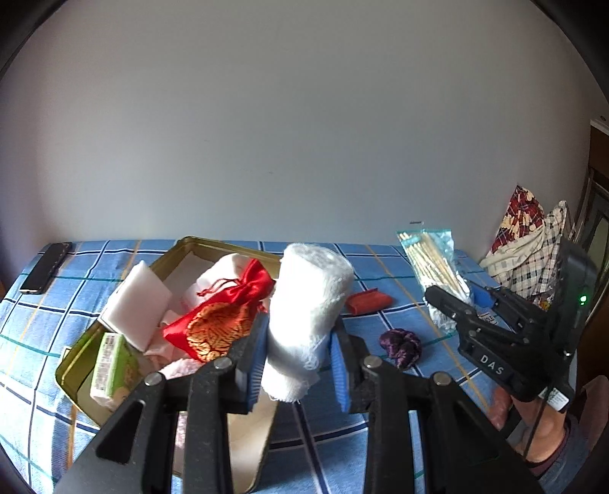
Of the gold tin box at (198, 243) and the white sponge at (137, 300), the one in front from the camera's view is the white sponge.
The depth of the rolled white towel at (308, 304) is 9.5 cm.
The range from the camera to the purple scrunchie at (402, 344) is 24.3 cm.
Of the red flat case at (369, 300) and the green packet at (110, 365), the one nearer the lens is the green packet.
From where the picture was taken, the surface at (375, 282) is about 38.9 cm away.
